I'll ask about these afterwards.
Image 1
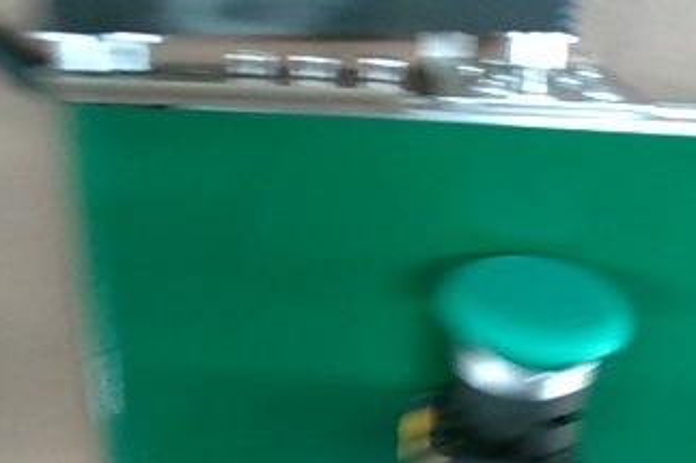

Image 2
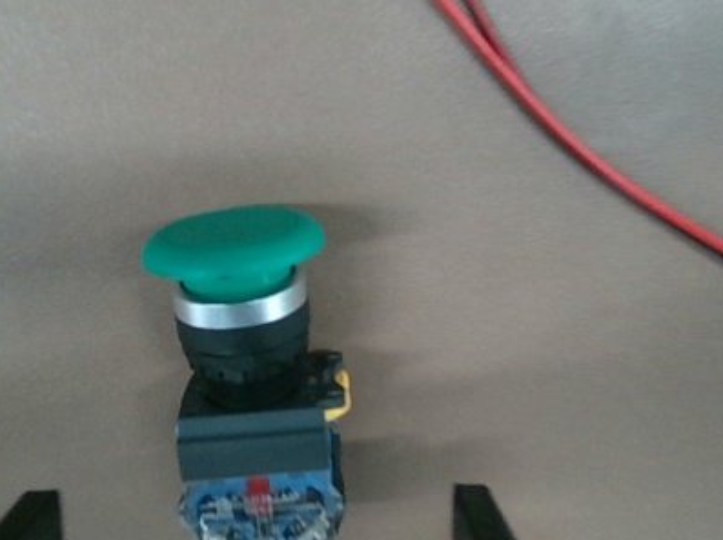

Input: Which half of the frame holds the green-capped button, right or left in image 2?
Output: left
